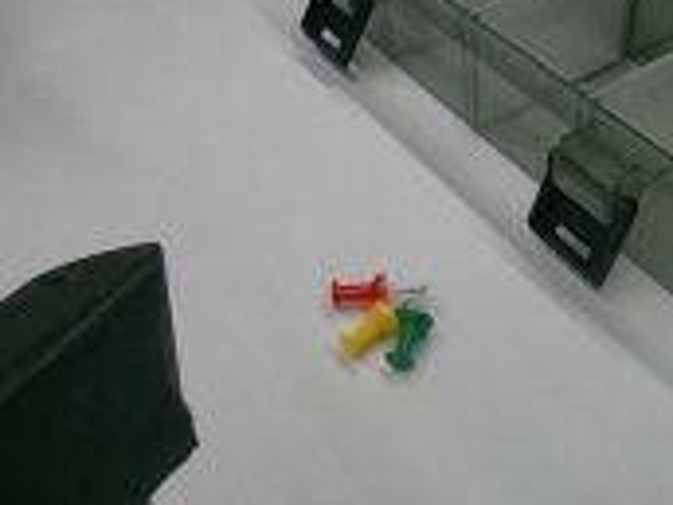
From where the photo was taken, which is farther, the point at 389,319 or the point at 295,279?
the point at 295,279

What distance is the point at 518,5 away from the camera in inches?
9.08

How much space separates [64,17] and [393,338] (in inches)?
7.72

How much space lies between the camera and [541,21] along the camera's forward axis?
9.40 inches

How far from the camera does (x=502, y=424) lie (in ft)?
0.602

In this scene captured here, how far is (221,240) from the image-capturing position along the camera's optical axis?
9.31 inches

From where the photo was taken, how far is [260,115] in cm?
27.4

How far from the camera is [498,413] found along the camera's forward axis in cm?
18.6

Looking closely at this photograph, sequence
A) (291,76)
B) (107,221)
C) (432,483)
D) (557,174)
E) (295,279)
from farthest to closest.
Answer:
(291,76)
(107,221)
(295,279)
(557,174)
(432,483)

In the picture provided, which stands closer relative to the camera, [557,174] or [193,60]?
[557,174]

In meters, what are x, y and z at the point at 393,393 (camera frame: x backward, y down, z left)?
(-0.194, 0.032, -0.013)

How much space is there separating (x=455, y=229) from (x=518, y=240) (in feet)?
0.057

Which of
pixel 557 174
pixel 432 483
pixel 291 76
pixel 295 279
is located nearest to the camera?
pixel 432 483

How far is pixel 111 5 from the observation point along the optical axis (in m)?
0.332

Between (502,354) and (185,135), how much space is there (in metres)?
0.127

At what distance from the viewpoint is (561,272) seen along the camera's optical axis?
21.2cm

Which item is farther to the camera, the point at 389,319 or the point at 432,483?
the point at 389,319

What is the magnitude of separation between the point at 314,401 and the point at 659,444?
0.076 m

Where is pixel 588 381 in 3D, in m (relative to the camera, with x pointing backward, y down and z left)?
(-0.188, 0.030, -0.057)

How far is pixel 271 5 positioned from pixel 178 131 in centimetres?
7.5

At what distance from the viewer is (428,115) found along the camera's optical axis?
263 millimetres

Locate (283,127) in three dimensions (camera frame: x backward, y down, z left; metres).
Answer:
(-0.268, -0.038, 0.015)

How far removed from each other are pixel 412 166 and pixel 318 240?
38 millimetres
